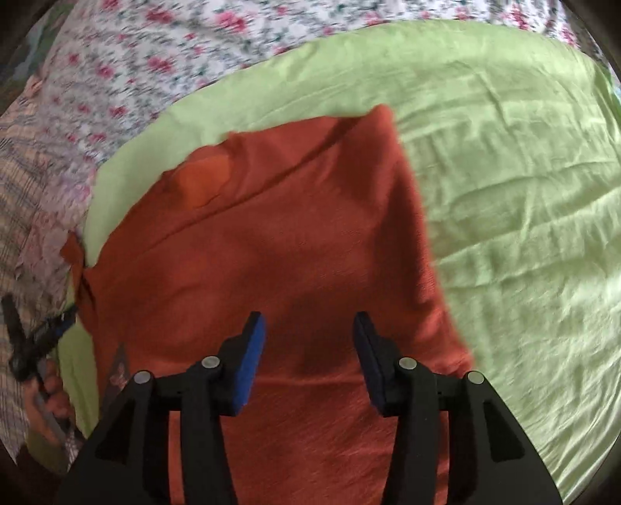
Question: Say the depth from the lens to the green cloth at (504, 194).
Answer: 12.9cm.

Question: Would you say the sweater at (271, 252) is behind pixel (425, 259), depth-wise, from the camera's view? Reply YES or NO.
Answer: YES.

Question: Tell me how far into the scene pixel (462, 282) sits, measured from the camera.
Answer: 13.0cm.

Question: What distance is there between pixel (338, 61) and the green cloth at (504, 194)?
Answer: 24.8cm.

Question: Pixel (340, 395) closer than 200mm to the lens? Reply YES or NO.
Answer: YES.

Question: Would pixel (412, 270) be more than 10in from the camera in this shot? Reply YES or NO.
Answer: NO.

